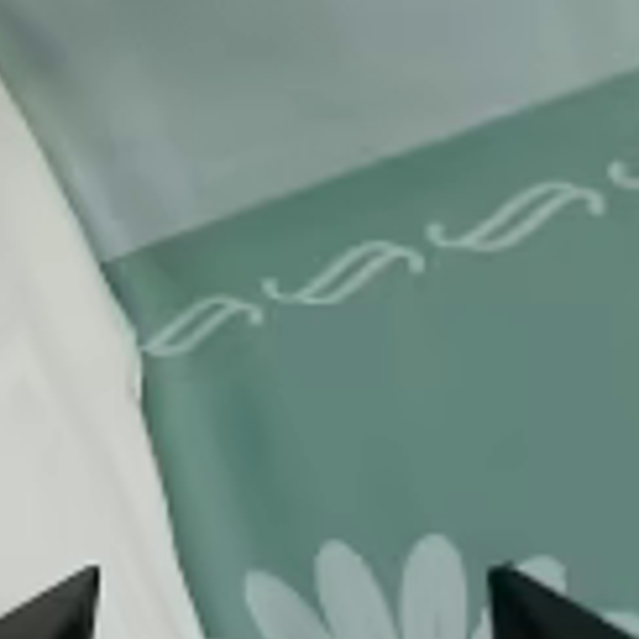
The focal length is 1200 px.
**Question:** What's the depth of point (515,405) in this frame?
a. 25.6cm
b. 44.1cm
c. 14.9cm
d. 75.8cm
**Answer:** a

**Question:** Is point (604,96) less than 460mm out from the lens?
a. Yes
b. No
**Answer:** a

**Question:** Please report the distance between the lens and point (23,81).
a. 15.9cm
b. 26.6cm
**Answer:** b

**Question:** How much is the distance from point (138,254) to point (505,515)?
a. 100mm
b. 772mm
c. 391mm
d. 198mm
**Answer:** a

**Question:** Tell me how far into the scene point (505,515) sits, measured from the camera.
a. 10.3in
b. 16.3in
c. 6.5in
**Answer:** a

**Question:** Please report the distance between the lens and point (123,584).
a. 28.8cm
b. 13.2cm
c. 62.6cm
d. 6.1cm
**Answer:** a

